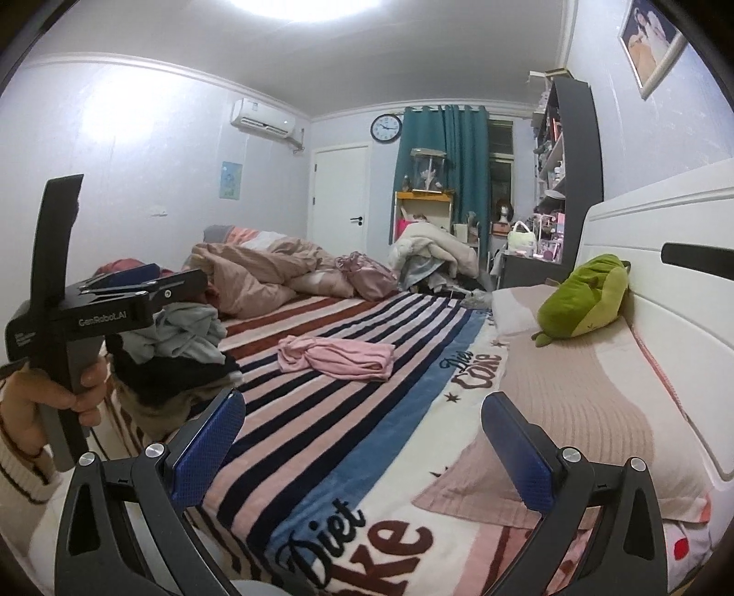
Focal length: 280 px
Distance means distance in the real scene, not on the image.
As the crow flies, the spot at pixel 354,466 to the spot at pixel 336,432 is 86 millimeters.
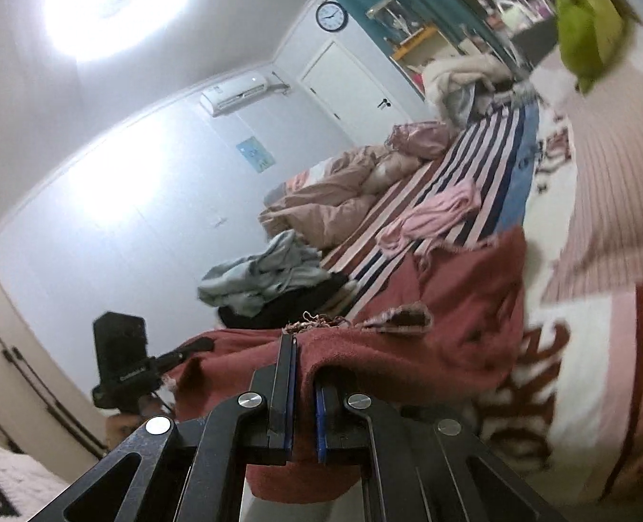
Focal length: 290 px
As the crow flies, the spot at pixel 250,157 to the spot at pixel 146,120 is 1242 millimeters.
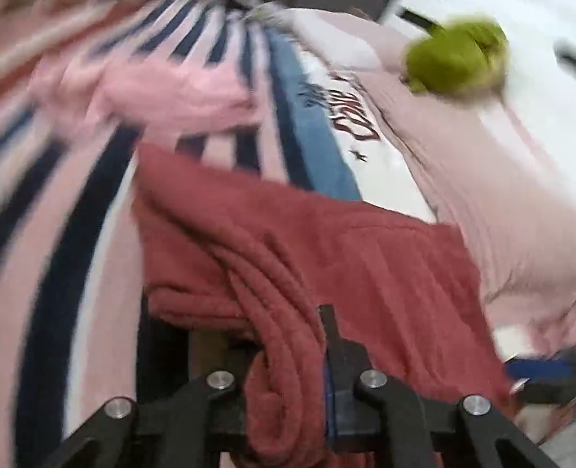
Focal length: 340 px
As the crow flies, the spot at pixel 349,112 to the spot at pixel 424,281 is 426 millimeters.
